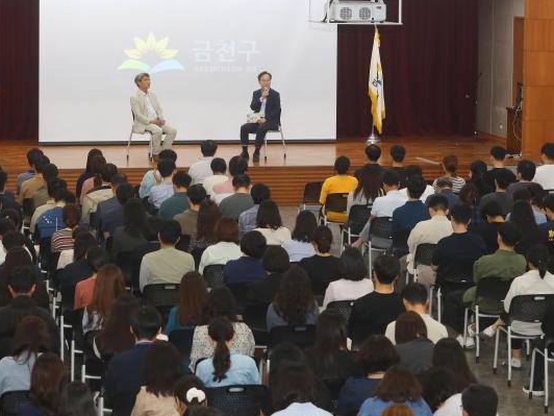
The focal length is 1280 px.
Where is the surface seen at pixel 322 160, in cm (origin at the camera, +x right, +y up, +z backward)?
(60, 64, -1706)

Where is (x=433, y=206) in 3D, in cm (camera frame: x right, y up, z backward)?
(124, 1, -1013)

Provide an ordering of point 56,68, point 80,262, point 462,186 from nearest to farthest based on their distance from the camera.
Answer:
1. point 80,262
2. point 462,186
3. point 56,68

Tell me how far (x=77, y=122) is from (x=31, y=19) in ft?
7.04

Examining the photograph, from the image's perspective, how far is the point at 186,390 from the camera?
5.89m

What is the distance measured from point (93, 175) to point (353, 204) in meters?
2.61

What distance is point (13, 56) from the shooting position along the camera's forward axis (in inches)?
760

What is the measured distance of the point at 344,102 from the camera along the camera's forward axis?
66.9 ft

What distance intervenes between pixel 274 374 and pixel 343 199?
6301mm

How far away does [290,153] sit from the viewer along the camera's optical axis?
1760 centimetres

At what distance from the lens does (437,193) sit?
424 inches

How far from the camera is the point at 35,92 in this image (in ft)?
63.8

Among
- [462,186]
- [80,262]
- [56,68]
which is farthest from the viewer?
[56,68]

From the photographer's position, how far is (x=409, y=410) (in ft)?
17.3

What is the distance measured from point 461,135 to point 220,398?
1484cm

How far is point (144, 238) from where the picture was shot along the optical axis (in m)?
9.76

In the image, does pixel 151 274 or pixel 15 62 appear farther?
pixel 15 62

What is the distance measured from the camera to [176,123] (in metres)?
18.4

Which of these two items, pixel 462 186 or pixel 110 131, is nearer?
pixel 462 186

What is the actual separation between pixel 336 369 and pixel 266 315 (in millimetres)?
1663

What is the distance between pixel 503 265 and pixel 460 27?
12.1 meters

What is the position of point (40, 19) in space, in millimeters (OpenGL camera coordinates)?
(-3345, 2661, -17944)

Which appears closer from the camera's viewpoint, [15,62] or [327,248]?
[327,248]
